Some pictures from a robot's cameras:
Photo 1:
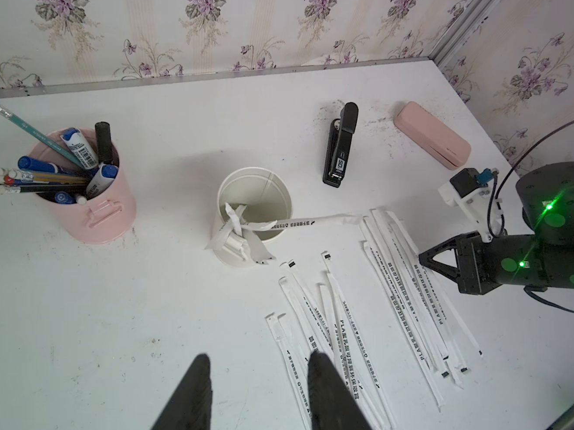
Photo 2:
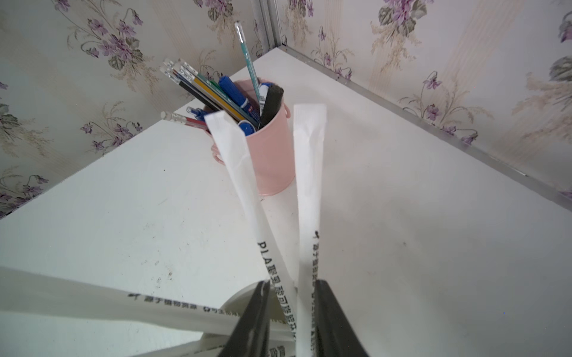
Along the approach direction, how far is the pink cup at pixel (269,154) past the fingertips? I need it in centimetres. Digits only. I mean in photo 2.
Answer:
15.0
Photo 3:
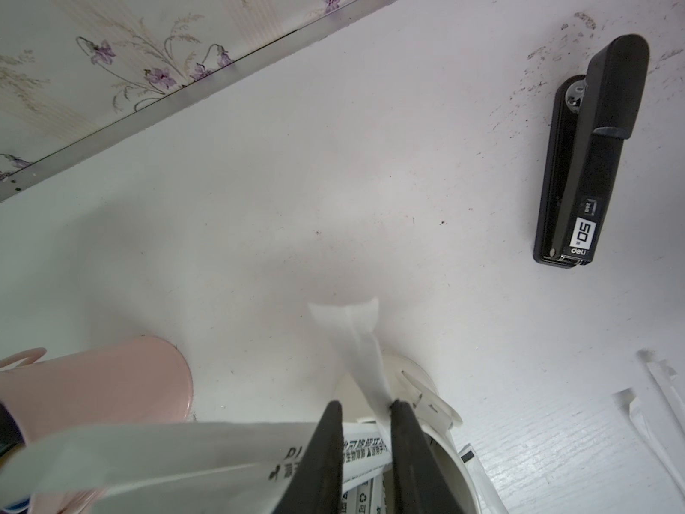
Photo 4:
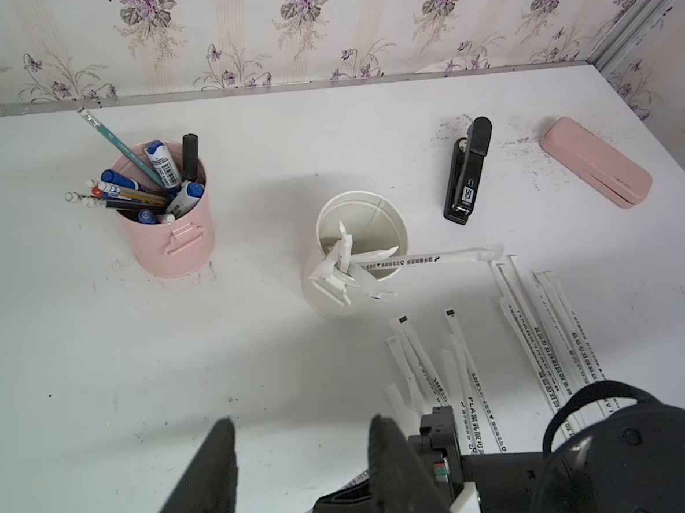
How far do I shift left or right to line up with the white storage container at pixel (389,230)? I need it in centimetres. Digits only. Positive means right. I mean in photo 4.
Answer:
8.1
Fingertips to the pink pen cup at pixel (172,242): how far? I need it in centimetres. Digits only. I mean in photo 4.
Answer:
30.6
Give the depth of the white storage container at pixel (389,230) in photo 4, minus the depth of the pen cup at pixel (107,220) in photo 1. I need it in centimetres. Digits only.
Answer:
5.5
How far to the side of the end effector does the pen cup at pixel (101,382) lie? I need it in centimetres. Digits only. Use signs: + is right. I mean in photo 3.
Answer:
-17.8
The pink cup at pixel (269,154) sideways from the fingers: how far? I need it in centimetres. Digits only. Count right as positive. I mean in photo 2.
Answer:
-2.3
